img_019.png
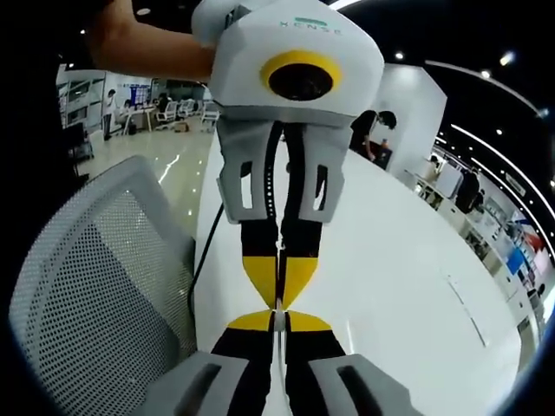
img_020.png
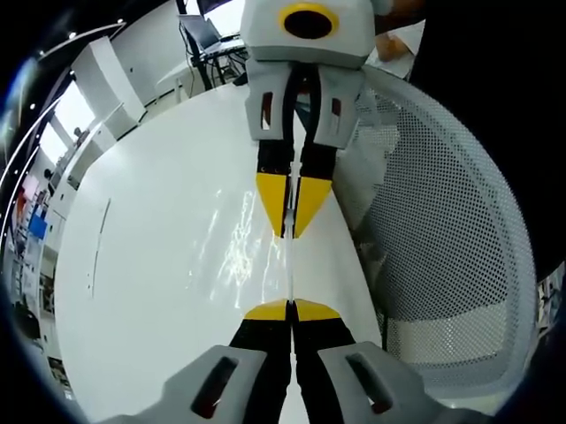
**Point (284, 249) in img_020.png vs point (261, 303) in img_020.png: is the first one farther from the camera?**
Yes.

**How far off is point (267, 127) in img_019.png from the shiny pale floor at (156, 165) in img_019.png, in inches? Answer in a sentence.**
It comes to 116.9 inches.

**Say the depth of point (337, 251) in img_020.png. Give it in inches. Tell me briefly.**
Estimated at 8.8 inches.

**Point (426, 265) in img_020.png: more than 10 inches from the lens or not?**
No.

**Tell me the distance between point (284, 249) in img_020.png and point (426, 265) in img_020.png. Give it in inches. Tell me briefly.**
Looks like 7.0 inches.

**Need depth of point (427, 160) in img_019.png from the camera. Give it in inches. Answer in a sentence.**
That's 68.7 inches.

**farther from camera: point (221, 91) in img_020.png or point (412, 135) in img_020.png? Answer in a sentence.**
Point (221, 91) in img_020.png is the more distant one.

